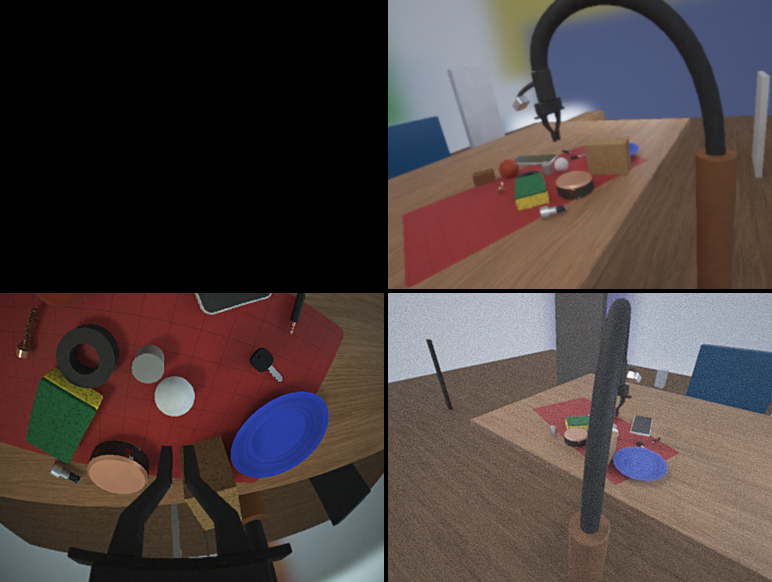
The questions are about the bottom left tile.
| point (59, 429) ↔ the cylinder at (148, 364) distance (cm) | 13 |
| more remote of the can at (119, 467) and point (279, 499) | point (279, 499) |
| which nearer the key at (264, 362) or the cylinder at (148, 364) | cylinder |
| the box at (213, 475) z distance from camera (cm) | 22 |
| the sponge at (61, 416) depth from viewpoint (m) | 0.18 |
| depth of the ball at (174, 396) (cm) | 17 |
